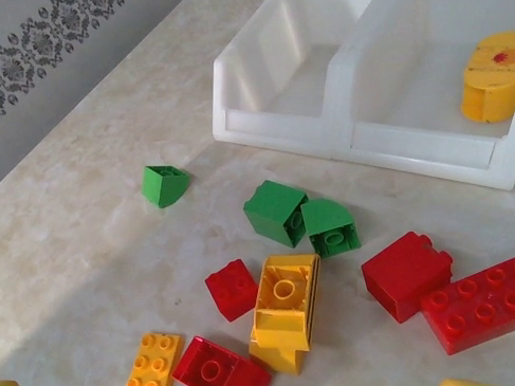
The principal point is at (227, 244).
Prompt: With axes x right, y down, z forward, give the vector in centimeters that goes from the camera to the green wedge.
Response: (-5.7, -5.6, 38.1)

